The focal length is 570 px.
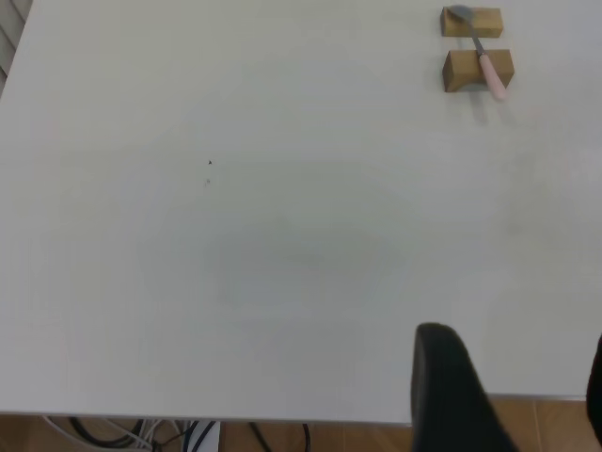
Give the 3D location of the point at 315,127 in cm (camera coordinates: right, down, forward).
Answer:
(0.8, -10.4, 56.6)

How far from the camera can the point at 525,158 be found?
0.55m

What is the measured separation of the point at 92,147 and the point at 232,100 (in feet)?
0.47

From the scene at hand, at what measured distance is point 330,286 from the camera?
0.49 metres

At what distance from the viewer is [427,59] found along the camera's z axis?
1.981 feet

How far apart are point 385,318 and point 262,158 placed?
191mm

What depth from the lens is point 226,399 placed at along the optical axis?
0.45 m

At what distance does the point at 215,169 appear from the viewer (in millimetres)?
545

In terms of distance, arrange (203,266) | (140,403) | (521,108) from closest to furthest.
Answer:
(140,403) < (203,266) < (521,108)

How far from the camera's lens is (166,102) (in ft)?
1.90

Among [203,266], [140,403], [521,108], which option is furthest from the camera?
[521,108]

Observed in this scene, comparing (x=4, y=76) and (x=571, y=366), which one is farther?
(x=4, y=76)

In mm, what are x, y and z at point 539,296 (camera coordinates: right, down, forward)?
(196, 54, 492)

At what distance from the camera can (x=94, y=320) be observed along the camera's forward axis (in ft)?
1.58

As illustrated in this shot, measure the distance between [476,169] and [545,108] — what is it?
0.340 ft

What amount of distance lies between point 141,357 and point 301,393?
132 mm

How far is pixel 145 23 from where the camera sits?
623mm

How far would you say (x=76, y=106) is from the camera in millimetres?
575

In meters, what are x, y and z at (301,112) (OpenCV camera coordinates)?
(-0.006, -0.120, 0.574)

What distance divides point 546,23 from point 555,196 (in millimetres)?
216

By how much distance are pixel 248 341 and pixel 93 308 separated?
134 mm

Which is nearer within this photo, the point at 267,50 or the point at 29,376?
the point at 29,376

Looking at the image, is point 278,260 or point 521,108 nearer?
point 278,260
